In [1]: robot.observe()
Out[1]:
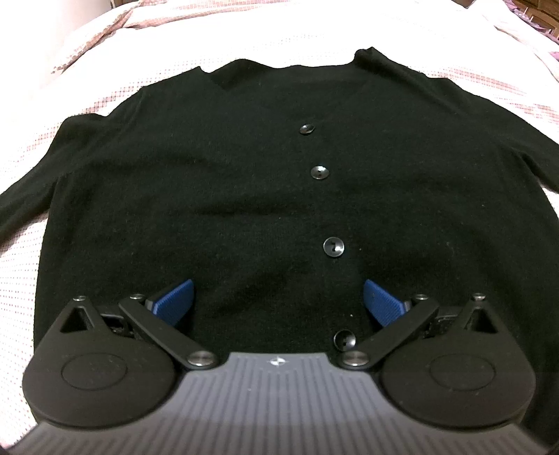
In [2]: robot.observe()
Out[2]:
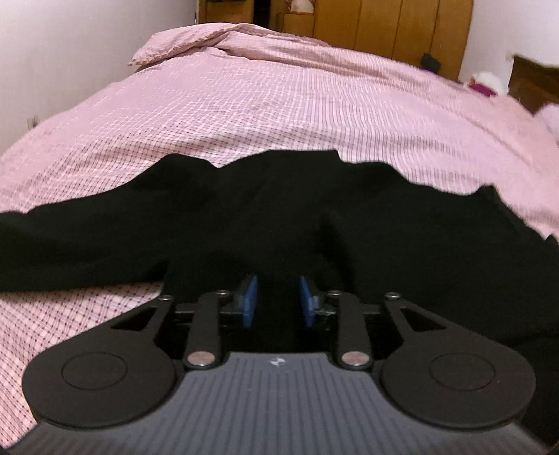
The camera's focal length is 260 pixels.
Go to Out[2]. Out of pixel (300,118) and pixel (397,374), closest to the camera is pixel (397,374).
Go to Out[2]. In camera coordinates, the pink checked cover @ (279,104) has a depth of 44 centimetres.
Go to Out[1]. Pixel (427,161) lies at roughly 19 centimetres from the camera.
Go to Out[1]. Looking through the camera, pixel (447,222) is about 16 centimetres away.
